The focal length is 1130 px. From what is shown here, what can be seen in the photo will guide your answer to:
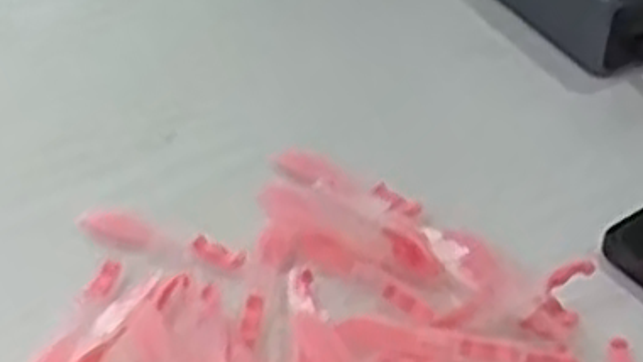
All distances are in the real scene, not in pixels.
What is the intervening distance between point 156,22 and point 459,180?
0.197 metres

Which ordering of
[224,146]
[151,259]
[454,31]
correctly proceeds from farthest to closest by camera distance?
1. [454,31]
2. [224,146]
3. [151,259]

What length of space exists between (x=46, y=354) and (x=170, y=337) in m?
0.049

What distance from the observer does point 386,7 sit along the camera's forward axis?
63.8cm

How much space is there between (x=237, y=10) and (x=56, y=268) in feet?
0.704

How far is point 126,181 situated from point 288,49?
128 millimetres

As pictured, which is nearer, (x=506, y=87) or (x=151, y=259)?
(x=151, y=259)

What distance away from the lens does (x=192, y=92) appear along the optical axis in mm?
586

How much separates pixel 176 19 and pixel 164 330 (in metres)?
0.247

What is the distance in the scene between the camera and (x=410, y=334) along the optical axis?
17.42 inches

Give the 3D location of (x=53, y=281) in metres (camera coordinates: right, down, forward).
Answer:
(-0.110, 0.042, 0.478)

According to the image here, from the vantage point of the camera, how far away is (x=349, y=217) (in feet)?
1.624

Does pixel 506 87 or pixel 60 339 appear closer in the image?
pixel 60 339

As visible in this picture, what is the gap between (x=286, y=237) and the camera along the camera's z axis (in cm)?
49.4

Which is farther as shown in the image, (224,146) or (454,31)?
(454,31)

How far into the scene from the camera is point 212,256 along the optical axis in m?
0.485

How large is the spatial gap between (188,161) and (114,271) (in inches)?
3.28

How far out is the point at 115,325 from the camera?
0.444 m

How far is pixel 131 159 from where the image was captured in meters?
0.546

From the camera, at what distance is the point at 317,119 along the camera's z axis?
0.574m

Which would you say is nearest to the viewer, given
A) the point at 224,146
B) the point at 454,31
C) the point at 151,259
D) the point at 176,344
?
the point at 176,344

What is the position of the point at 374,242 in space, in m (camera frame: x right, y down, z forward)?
(0.023, 0.026, 0.481)

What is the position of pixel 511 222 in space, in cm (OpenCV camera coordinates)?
(9.0, 2.0, 53.1)
